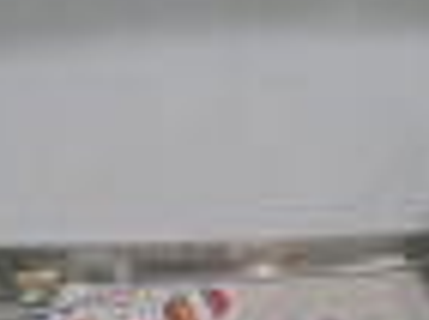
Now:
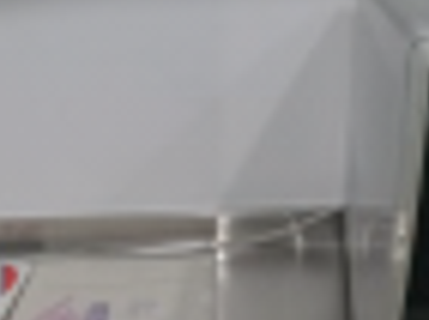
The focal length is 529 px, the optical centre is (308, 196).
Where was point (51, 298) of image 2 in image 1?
[276, 318]
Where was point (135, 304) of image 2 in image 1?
[365, 318]
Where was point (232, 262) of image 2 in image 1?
out of view
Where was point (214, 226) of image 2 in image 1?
[407, 244]
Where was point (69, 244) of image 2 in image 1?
[268, 265]
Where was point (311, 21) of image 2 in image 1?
out of view
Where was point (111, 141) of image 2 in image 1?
[323, 168]
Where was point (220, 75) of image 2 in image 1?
out of view
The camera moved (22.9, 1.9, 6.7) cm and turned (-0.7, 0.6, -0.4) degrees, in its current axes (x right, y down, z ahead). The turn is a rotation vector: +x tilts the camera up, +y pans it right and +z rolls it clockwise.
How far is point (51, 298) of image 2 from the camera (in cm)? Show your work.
In image 1: (276, 318)
Lens distortion: too large to triangulate
Depth ≈ 50.4 cm
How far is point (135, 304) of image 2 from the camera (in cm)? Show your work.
In image 1: (365, 318)
Lens distortion: too large to triangulate
Depth ≈ 50.6 cm
